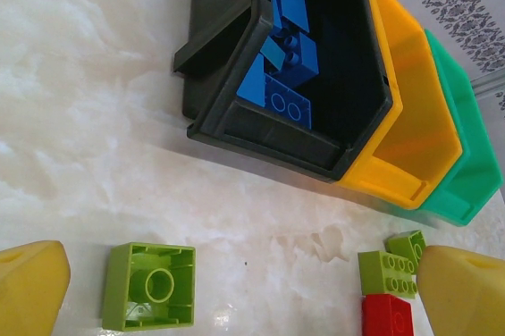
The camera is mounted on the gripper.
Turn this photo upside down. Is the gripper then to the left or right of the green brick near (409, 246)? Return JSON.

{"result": "right"}

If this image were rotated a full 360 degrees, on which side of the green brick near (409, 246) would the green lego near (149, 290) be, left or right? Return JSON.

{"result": "left"}

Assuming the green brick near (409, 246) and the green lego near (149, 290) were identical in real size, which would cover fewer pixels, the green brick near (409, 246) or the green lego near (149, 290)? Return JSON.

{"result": "the green brick"}

